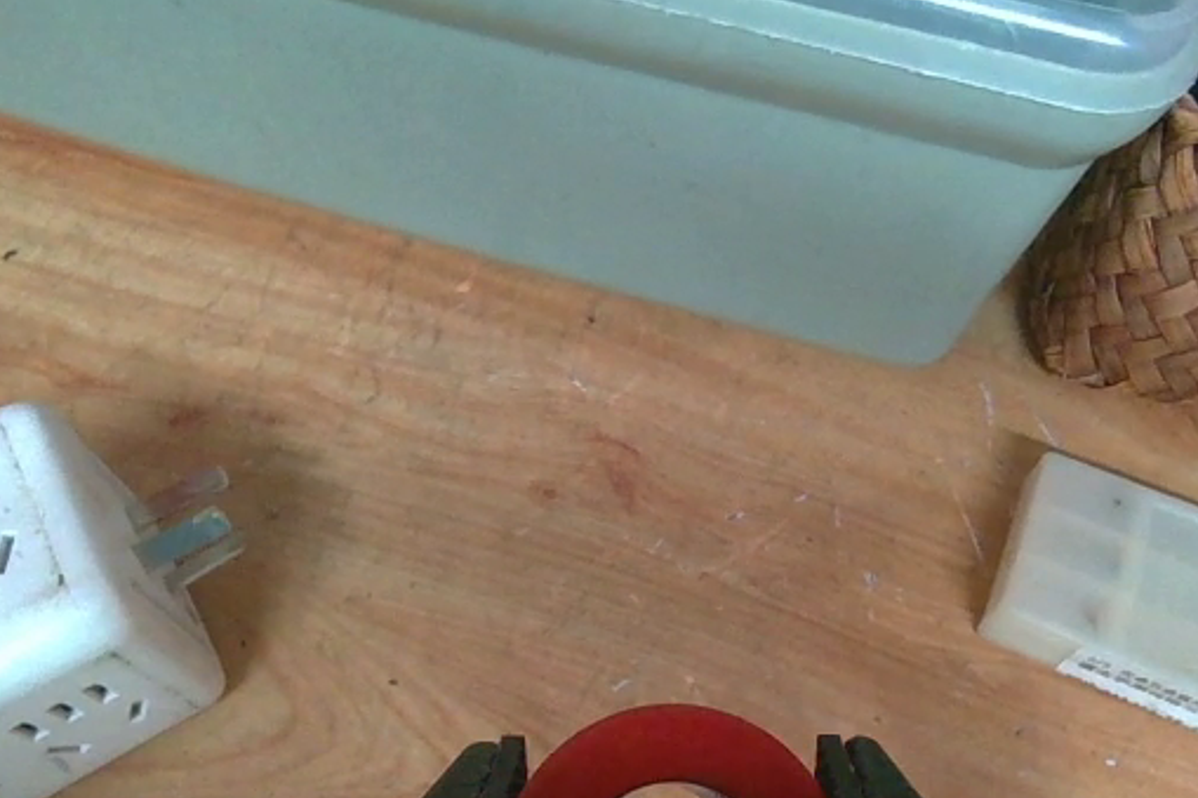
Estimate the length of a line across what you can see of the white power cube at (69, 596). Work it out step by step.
Physical size ~ 7.2 cm
Opposite edges: (69, 424), (69, 782)
Size in the image = 782 - 424 = 358 px
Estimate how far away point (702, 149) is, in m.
0.194
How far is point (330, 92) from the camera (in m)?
0.214
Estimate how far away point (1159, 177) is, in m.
0.200
